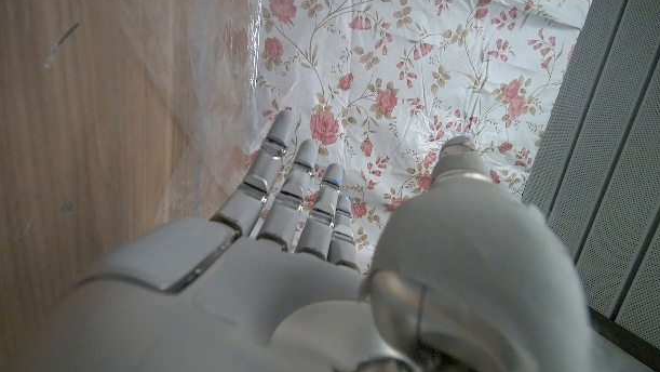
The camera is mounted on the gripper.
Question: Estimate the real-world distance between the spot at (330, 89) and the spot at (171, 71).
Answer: 43.6cm

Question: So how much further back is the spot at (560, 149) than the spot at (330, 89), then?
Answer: 69.6cm

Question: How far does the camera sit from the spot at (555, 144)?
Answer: 137.3cm

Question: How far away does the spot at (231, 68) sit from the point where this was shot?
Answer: 45.2cm

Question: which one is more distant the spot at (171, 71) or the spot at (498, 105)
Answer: The spot at (498, 105)

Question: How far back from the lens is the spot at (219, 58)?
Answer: 39.5cm

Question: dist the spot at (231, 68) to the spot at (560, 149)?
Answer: 172.1cm

